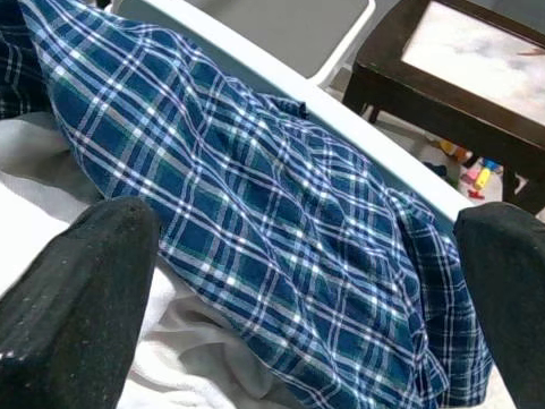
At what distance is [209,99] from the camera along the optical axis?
0.664 feet

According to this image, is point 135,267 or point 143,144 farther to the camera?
point 143,144

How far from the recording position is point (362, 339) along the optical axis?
0.648ft

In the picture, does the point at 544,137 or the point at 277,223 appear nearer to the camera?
the point at 277,223

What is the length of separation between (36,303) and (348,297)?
151mm

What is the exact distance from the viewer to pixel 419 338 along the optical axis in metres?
0.225

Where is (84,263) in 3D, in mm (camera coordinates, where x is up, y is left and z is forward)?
(-9, 29, 73)

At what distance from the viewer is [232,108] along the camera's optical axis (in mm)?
202

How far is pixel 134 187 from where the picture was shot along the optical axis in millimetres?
168

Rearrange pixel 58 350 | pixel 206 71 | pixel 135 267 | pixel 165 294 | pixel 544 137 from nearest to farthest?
pixel 58 350 < pixel 135 267 < pixel 165 294 < pixel 206 71 < pixel 544 137

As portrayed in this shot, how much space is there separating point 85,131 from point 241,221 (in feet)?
0.210

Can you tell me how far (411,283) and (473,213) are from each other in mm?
138

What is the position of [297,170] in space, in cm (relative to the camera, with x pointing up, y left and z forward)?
(1.5, -1.1, 20.9)

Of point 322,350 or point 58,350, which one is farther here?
point 322,350

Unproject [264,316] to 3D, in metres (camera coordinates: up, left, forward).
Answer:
(-0.042, 0.003, 0.174)

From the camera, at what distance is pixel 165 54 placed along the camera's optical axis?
192 mm

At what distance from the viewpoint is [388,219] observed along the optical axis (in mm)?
238

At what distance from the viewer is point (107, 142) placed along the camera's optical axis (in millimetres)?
166

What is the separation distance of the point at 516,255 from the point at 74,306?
0.231ft

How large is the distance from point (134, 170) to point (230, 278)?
5.2cm

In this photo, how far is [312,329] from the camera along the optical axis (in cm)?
18.4

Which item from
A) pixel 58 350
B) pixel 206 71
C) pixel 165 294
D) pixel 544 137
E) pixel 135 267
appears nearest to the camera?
pixel 58 350
